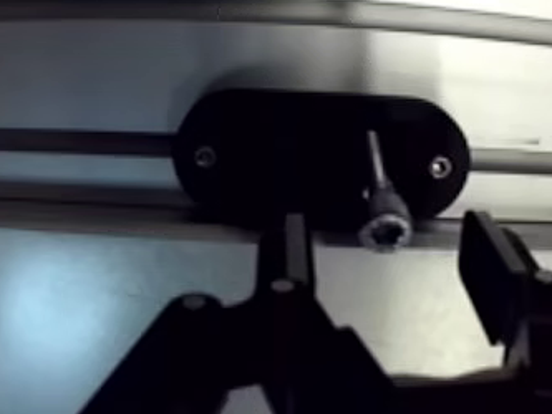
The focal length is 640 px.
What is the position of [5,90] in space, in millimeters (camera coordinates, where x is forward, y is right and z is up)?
(218, -100, 43)

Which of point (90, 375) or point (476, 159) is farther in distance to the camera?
point (90, 375)

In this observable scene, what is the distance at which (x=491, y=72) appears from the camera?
0.215 metres

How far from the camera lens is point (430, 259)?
0.233 m

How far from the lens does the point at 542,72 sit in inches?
8.45

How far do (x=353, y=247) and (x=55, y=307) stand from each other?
11.8cm

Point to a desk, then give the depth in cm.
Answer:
(75, 57), 21.4 cm

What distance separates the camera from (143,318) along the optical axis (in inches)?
9.49

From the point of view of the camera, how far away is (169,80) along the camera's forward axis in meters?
0.218

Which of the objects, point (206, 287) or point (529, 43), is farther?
point (206, 287)

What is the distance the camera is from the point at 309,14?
0.211 meters

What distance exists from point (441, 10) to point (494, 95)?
3.6 centimetres

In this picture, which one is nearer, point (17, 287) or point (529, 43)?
point (529, 43)

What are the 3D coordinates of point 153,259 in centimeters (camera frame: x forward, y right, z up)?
(23.0, -4.5, -1.9)

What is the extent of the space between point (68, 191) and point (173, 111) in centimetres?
5.2

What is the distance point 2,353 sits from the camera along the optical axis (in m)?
0.249

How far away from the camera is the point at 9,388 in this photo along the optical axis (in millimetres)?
257

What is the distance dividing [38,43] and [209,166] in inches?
3.02
